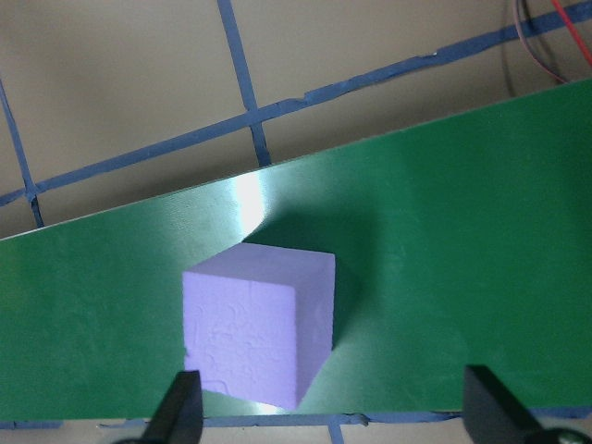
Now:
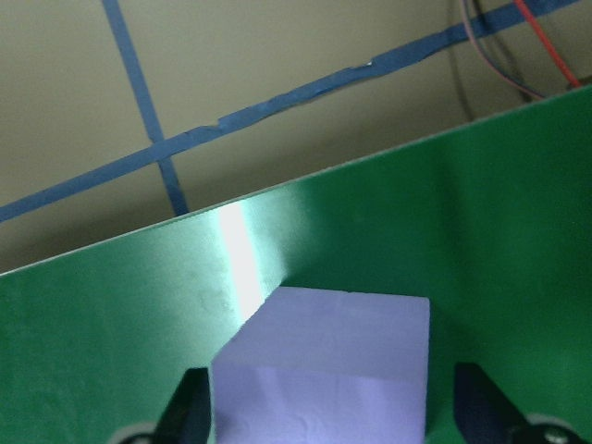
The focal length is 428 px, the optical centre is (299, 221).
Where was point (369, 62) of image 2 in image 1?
[434, 52]
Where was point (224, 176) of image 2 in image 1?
[305, 140]
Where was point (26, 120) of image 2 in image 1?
[141, 87]
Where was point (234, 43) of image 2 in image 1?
[324, 31]
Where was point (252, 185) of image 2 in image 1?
[327, 148]
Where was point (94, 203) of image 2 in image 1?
[193, 158]
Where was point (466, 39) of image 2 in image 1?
[516, 37]
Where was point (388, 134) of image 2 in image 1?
[445, 111]
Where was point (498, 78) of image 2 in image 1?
[539, 70]
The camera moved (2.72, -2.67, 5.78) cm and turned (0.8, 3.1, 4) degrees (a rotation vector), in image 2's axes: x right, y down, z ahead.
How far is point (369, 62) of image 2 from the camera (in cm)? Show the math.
Match in image 1: (434, 52)
Lens distortion: small
Without the rotation = (434, 52) rotated by (-0.8, -3.1, -4) degrees = (397, 53)
Shift in x = 397 − 369 = 28 px
Pixels from centre = 397 − 299 = 98 px
Depth = (focal length × move right − pixels from centre × move ahead) / shift = (428 × 2.72 − 98 × 5.78) / 28 = (1164.16 − 566.44) / 28 = 597.72 / 28 = 21.3 cm
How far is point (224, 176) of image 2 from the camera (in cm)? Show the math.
Match in image 1: (305, 140)
Lens distortion: small
Without the rotation = (305, 140) rotated by (-0.8, -3.1, -4) degrees = (276, 147)
Shift in x = 276 − 224 = 52 px
Pixels from centre = 276 − 299 = -23 px
Depth = (focal length × move right − pixels from centre × move ahead) / shift = (428 × 2.72 − (-23) × 5.78) / 52 = (1164.16 − (-132.94)) / 52 = 1297.1 / 52 = 24.9 cm
